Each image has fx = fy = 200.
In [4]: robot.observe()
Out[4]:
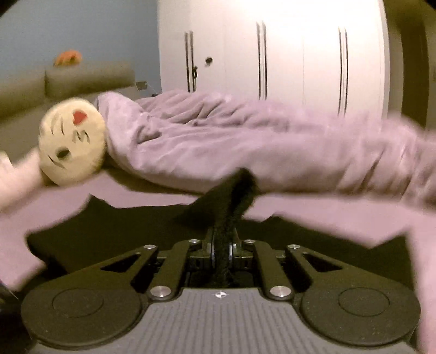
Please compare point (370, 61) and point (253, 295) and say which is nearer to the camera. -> point (253, 295)
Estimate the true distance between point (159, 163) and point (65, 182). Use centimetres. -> 38
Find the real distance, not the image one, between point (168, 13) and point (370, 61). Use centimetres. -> 230
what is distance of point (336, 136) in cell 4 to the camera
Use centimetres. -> 43
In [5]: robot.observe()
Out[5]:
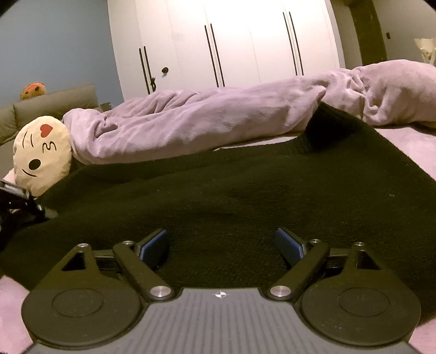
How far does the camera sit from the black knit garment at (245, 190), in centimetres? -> 17
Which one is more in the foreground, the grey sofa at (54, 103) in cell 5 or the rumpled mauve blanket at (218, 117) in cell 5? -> rumpled mauve blanket
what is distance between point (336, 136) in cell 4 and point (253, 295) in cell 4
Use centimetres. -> 49
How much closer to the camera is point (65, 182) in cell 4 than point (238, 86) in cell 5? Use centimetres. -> 136
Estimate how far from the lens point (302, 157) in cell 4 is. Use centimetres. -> 42
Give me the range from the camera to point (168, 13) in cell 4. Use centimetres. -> 175
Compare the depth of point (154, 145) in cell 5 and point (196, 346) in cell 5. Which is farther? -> point (154, 145) in cell 5
